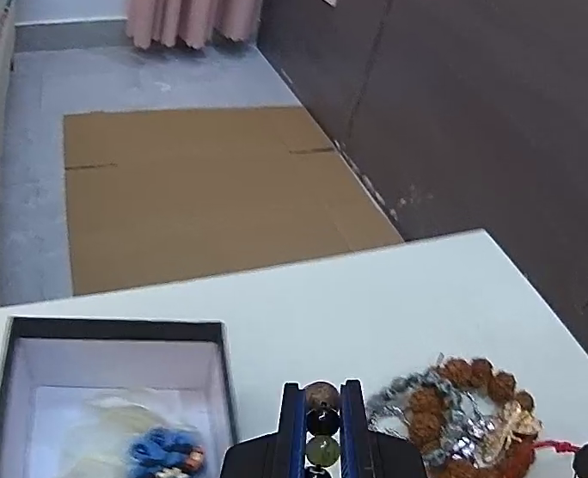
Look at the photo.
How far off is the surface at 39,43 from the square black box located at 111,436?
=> Approximately 64.2 in
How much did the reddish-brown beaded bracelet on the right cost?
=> Can't tell from the photo
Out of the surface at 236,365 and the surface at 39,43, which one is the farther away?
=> The surface at 39,43
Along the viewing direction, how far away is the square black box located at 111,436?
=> Approximately 9.6 in
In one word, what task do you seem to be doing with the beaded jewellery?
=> Sorting
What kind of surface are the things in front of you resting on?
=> A white tabletop
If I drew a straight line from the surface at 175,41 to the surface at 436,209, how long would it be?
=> Approximately 44.1 in
